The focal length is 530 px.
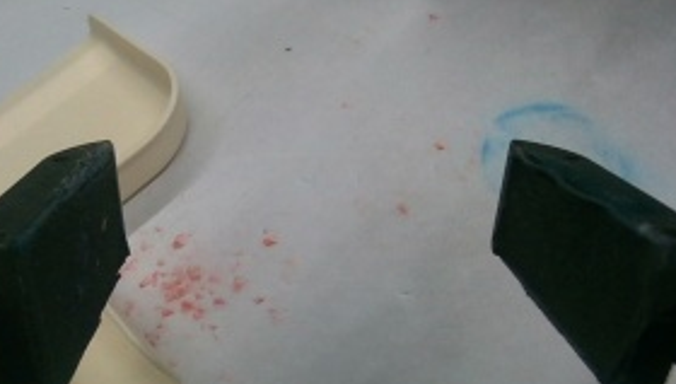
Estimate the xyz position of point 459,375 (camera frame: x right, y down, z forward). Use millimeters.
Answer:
(33, 50, 146)

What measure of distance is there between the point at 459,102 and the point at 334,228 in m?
0.070

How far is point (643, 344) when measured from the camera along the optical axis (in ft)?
0.264

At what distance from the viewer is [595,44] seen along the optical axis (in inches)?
8.36

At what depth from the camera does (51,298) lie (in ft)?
0.245

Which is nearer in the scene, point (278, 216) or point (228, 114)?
point (278, 216)

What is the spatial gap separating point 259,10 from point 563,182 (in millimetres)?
197

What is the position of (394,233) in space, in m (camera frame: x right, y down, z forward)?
(0.018, 0.014, 0.174)

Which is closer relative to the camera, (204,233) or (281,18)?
(204,233)

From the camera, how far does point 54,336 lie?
0.247ft

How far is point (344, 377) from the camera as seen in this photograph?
148mm

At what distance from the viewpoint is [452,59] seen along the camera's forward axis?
217mm

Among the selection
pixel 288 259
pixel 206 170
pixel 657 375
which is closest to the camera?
pixel 657 375

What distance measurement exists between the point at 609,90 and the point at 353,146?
0.304 feet

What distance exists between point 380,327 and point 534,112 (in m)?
0.098

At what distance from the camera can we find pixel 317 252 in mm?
173

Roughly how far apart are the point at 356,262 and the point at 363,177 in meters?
0.034

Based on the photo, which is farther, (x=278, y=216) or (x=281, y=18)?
(x=281, y=18)

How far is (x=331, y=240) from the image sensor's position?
175 mm

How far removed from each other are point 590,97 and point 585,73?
0.012m

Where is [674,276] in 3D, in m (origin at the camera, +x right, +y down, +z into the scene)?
(0.046, 0.012, 0.076)

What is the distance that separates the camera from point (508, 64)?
0.695 ft

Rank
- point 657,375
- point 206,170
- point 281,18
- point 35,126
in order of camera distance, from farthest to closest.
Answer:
1. point 281,18
2. point 35,126
3. point 206,170
4. point 657,375
